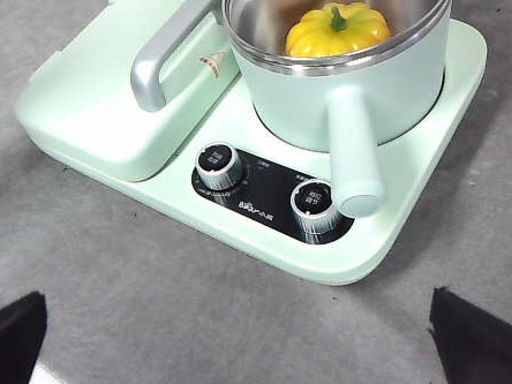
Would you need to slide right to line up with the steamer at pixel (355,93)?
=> yes
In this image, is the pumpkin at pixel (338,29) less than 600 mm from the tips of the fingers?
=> yes
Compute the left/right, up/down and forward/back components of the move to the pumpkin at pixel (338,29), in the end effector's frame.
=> The fingertips will meet the pumpkin at pixel (338,29) after a gripper-frame move of 74 mm right, 39 mm up and 296 mm forward.
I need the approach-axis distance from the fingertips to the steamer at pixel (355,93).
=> Along the tool axis, the steamer at pixel (355,93) sits beyond the tool tip by 228 mm.
